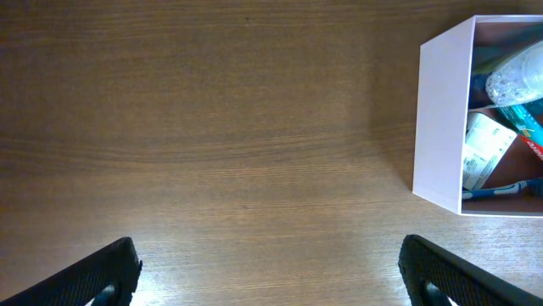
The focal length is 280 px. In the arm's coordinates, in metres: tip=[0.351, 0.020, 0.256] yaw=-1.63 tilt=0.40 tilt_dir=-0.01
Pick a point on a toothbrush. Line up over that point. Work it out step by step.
Toothbrush: at (512, 189)
Going straight down, the gripper lands at: (276, 167)
Offset right in the image ≈ 0.291 m
Offset up in the image ≈ -0.022 m
Image right, in the arm's axes = (cos(yaw), sin(yaw)) = (cos(-1.63), sin(-1.63)) = (-0.059, -0.998)
Image up, in the arm's axes = (-sin(yaw), cos(yaw)) = (0.998, -0.059)
Move = offset right * image right + offset up * image up = 0.291 * (-0.059, -0.998) + (-0.022) * (0.998, -0.059) = (-0.039, -0.289) m
Target = tip + move = (0.351, 0.020) + (-0.039, -0.289) = (0.312, -0.269) m
Distance to move = sqrt((-0.039)^2 + (-0.289)^2) = 0.292 m
Lined up before the move (within 0.02 m)? 0.292 >= 0.02, so no
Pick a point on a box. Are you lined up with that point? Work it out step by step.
Box: at (445, 52)
Going straight down, the gripper lands at: (276, 167)
Offset right in the image ≈ 0.180 m
Offset up in the image ≈ 0.133 m
Image right, in the arm's axes = (cos(yaw), sin(yaw)) = (cos(-1.63), sin(-1.63)) = (-0.059, -0.998)
Image up, in the arm's axes = (-sin(yaw), cos(yaw)) = (0.998, -0.059)
Move = offset right * image right + offset up * image up = 0.180 * (-0.059, -0.998) + 0.133 * (0.998, -0.059) = (0.122, -0.187) m
Target = tip + move = (0.351, 0.020) + (0.122, -0.187) = (0.473, -0.167) m
Distance to move = sqrt(0.122^2 + (-0.187)^2) = 0.223 m
Lined up (within 0.02 m)? 0.223 >= 0.02, so no
